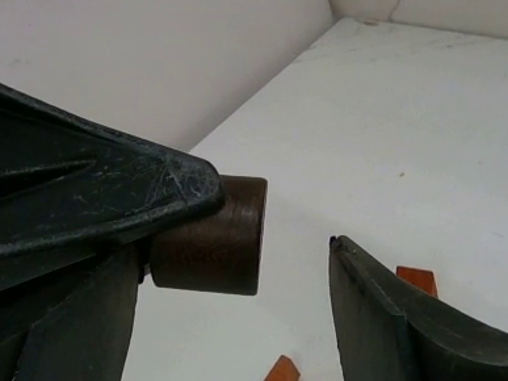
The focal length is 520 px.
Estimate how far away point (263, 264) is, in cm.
51.2
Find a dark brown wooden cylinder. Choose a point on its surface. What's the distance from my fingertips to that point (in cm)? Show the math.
Where the fingertips would meet: pixel (232, 252), depth ≈ 14.9 cm
Dark brown wooden cylinder: pixel (208, 233), depth ≈ 13.4 cm
Forward = object depth - fingertip depth = 13.4 - 14.9 = -1.5 cm
Right of the fingertips ≈ -0.6 cm
Down from the fingertips ≈ -0.7 cm
Straight-line distance = √(forward² + right² + down²) = √((-1.5)² + (-0.6)² + (-0.7)²) = 1.8 cm
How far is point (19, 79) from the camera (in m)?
0.559
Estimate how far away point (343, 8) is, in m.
0.810
